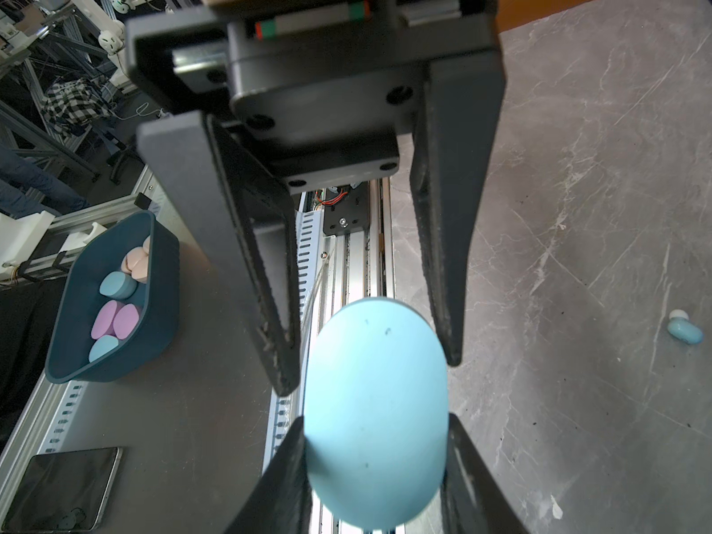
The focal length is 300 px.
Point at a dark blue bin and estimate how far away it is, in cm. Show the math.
Pixel: (157, 295)
Endpoints: (101, 381), (145, 211)
Span in the image = √((145 − 101)² + (381 − 211)²) = 176 px
True span ≈ 25.0 cm
Depth = focal length × true span ÷ span in the image = 300 × 25.0 ÷ 176 = 42.6 cm
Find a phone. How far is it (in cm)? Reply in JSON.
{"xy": [65, 484], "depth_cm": 37.5}
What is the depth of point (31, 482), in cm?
39.3
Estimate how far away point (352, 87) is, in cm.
7.9
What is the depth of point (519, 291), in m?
0.317
